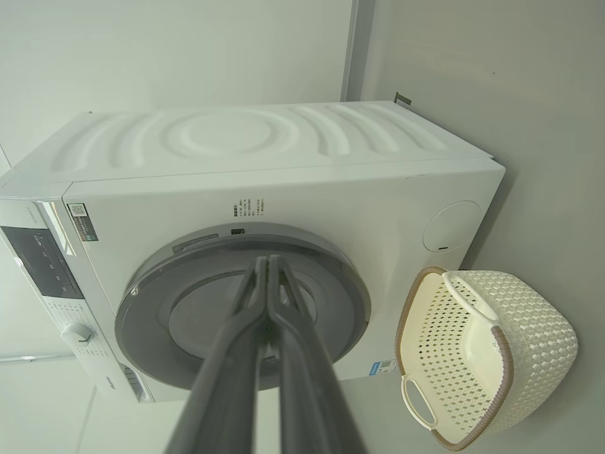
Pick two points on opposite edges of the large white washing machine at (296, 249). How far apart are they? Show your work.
Actual size ≈ 68.4 cm
Edge pixels: (16, 261), (470, 242)
Apparent size = √((470 − 16)² + (261 − 242)²) = 454 px
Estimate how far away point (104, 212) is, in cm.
40.3
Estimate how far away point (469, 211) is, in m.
0.456
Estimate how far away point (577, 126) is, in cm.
33.5
